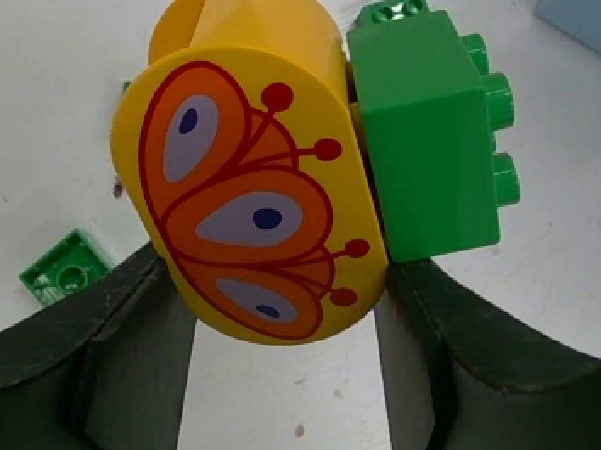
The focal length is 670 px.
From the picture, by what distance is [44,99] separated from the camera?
0.310 m

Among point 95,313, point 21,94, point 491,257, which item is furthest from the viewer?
point 491,257

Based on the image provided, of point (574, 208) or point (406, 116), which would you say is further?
point (574, 208)

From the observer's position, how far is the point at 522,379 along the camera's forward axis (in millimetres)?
66

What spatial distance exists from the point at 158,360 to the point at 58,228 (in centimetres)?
21.4

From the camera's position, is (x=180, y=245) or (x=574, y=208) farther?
(x=574, y=208)

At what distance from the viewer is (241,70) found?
9.4 cm

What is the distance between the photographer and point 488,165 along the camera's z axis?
10.5cm

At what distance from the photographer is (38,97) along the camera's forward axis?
0.309m

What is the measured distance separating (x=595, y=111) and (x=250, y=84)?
29.9 cm

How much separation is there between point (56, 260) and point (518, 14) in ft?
0.848

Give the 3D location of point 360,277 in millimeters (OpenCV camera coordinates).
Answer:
(11, 9, 119)

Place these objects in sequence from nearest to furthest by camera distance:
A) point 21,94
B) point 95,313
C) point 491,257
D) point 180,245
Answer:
point 95,313 → point 180,245 → point 21,94 → point 491,257

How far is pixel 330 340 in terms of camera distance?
322mm

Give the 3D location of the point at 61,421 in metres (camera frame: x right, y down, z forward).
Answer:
(-0.026, 0.021, 0.073)

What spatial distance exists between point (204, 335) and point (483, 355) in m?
0.250

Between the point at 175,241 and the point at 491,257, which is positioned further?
the point at 491,257

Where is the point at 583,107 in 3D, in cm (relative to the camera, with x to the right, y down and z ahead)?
(14.9, -6.2, 34.2)

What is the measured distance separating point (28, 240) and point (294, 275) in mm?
226

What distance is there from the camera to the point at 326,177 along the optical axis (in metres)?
0.106

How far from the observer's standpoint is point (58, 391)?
0.072 meters

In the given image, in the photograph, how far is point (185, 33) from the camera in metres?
0.100
